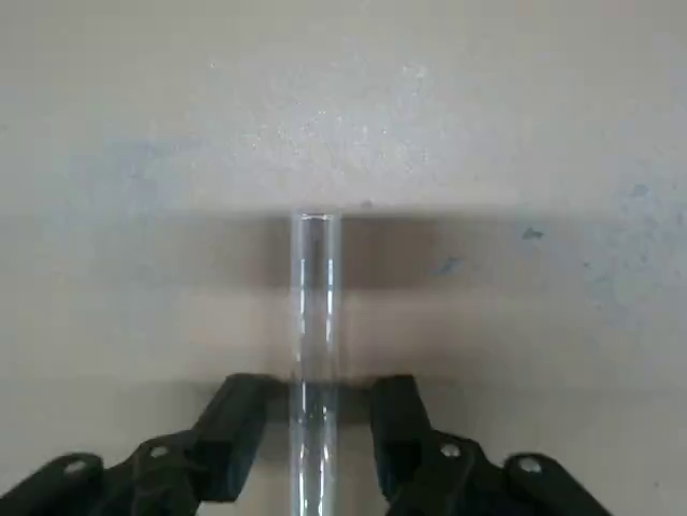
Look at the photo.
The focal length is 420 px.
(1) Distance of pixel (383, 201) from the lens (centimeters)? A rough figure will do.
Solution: 15 centimeters.
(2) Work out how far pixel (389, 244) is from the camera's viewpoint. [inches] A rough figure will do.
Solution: 6 inches.
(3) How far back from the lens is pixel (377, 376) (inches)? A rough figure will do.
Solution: 6 inches.
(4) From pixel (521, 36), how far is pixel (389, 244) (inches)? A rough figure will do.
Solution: 3 inches.
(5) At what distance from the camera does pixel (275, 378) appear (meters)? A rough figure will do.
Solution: 0.16 meters.
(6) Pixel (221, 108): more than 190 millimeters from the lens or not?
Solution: No.
